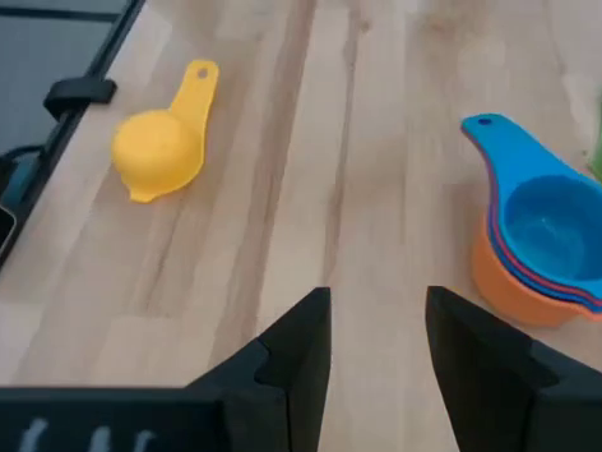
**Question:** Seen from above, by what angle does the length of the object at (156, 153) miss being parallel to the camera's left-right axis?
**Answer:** 71°

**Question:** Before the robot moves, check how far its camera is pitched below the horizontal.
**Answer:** 59°

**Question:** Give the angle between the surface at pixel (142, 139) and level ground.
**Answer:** 8°

